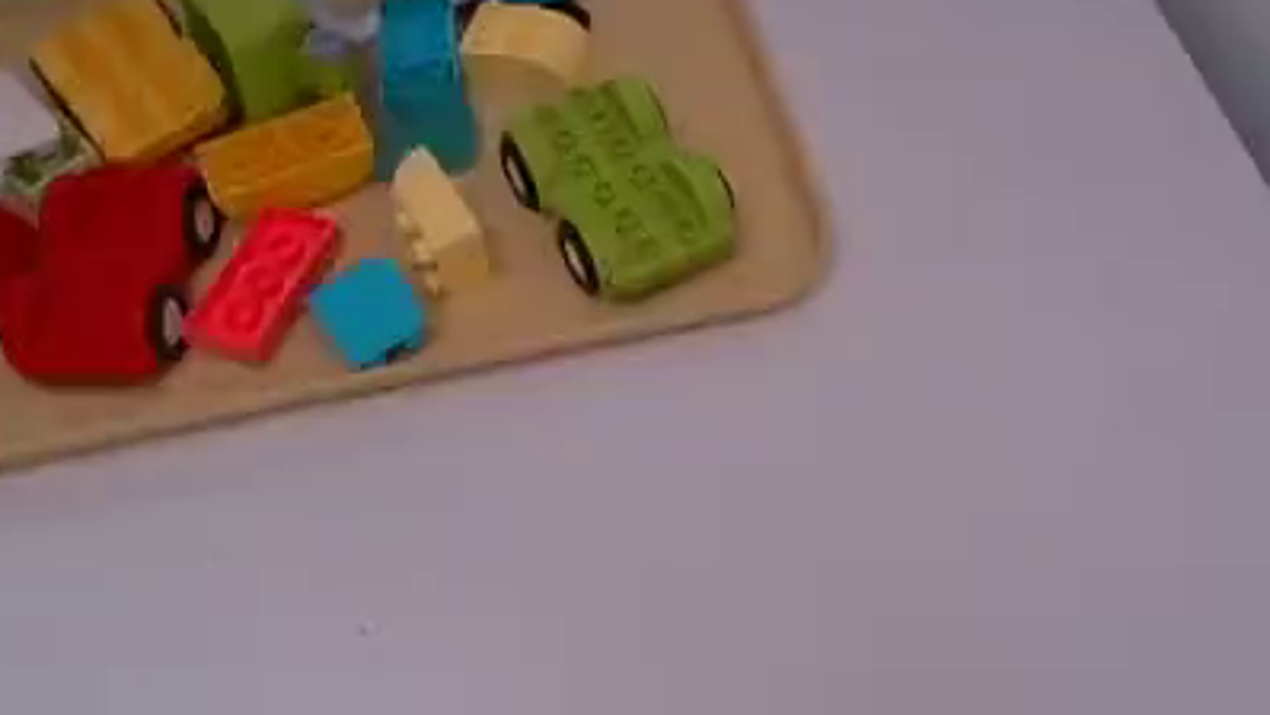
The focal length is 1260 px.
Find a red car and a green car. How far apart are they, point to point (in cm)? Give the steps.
Red car: pixel (94, 314), depth ≈ 44.0 cm
Green car: pixel (639, 209), depth ≈ 45.1 cm
Gap in the image plane ≈ 19.6 cm
Depth gap = 45.1 - 44.0 = 1.1 cm
Distance = √(gap in the image plane² + depth gap²) = √(19.6² + 1.1²) = 19.6 cm
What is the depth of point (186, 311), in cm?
45.9
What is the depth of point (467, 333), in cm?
45.4
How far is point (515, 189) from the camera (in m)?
0.488
